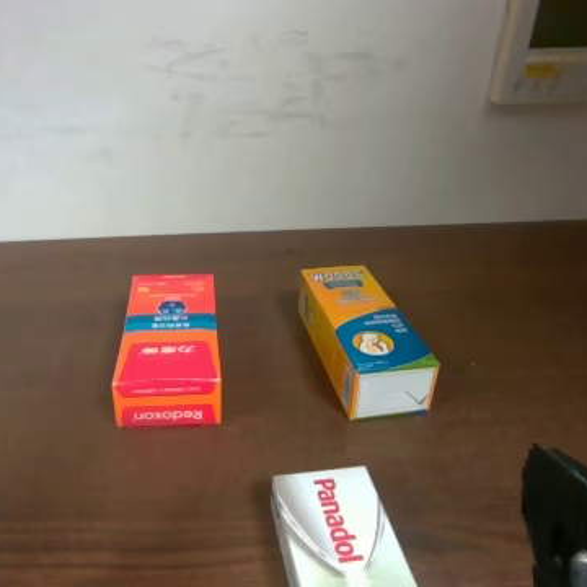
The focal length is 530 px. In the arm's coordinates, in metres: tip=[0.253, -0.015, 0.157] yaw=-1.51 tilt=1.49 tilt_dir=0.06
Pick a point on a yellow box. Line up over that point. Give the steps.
Yellow box: at (380, 361)
Going straight down, the gripper lands: below the picture
Error right in the picture ≈ 0.096 m
Error up in the picture ≈ 0.209 m
Picture right, in the arm's axes = (cos(yaw), sin(yaw)) = (cos(-1.51), sin(-1.51)) = (0.061, -0.998)
Picture up, in the arm's axes = (-sin(yaw), cos(yaw)) = (0.998, 0.061)
Move = error right × picture right + error up × picture up = 0.096 × (0.061, -0.998) + 0.209 × (0.998, 0.061) = (0.214, -0.083) m
New position = tip + move = (0.253, -0.015) + (0.214, -0.083) = (0.467, -0.098) m
Length of the move = √(0.214² + (-0.083)²) = 0.230 m
Lined up already (within 0.02 m)? 0.230 ≥ 0.02, so no
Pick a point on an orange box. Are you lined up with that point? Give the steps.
Orange box: at (167, 372)
Going straight down, the gripper lands: below the picture
Error right in the picture ≈ -0.040 m
Error up in the picture ≈ 0.202 m
Picture right, in the arm's axes = (cos(yaw), sin(yaw)) = (cos(-1.51), sin(-1.51)) = (0.061, -0.998)
Picture up, in the arm's axes = (-sin(yaw), cos(yaw)) = (0.998, 0.061)
Move = error right × picture right + error up × picture up = -0.040 × (0.061, -0.998) + 0.202 × (0.998, 0.061) = (0.199, 0.052) m
New position = tip + move = (0.253, -0.015) + (0.199, 0.052) = (0.452, 0.037) m
Length of the move = √(0.199² + 0.052²) = 0.206 m
Lined up (within 0.02 m)? 0.206 ≥ 0.02, so no
